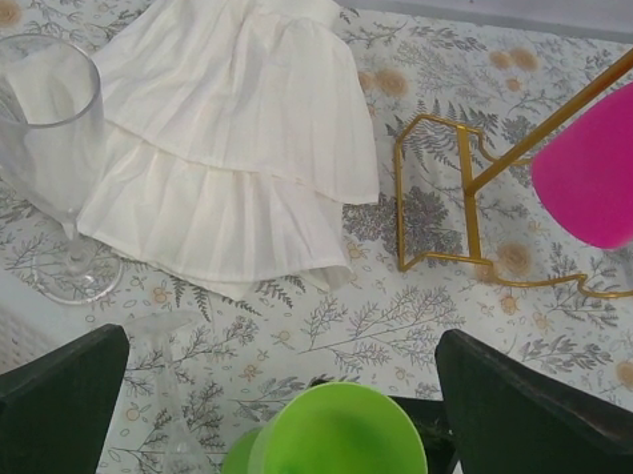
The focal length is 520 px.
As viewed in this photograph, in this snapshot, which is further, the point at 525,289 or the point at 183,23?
the point at 525,289

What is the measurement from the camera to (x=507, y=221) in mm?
566

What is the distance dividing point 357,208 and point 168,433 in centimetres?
27.0

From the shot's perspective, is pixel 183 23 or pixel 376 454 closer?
pixel 376 454

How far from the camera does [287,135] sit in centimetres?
46.3

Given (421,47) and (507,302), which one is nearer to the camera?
(507,302)

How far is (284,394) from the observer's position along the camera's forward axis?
0.406m

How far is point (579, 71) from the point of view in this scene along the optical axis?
2.395 ft

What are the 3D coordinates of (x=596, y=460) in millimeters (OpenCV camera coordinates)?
(40, 32, 73)

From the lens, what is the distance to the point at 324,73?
1.660 ft

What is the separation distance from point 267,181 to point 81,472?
1.102 feet

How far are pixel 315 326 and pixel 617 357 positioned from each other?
322 millimetres

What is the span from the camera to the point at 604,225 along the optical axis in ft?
1.046

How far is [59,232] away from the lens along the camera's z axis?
408 mm

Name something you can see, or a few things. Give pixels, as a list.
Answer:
- upright clear goblet [39,135]

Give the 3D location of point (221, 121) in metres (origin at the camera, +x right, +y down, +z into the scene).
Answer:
(-0.082, -0.098, 0.449)

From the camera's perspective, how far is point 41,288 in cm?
38.4

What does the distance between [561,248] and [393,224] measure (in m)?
0.199
